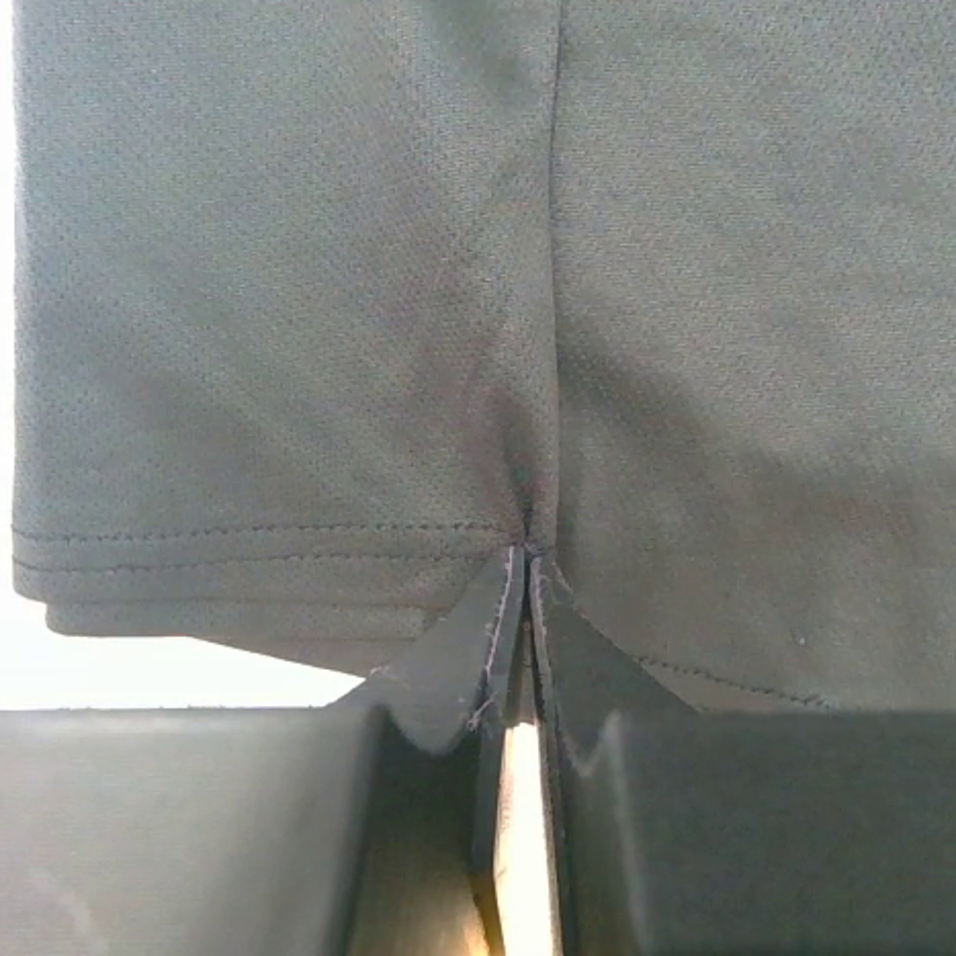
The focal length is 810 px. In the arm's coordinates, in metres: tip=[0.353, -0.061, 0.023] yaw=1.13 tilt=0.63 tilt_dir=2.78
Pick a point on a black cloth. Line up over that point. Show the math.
Black cloth: pixel (772, 299)
Where the gripper would land: (523, 569)
Gap right in the image ≈ 0.043 m
Gap up in the image ≈ 0.049 m
Image right, in the arm's axes = (cos(yaw), sin(yaw)) = (cos(1.13), sin(1.13)) = (0.427, 0.904)
Image up, in the arm's axes = (-sin(yaw), cos(yaw)) = (-0.904, 0.427)
Move = gap right × image right + gap up × image up = 0.043 × (0.427, 0.904) + 0.049 × (-0.904, 0.427) = (-0.026, 0.060) m
Goal = tip + move = (0.353, -0.061) + (-0.026, 0.060) = (0.327, -0.001) m
Distance to move = √((-0.026)² + 0.060²) = 0.065 m
Lined up already (within 0.02 m)? 0.065 ≥ 0.02, so no
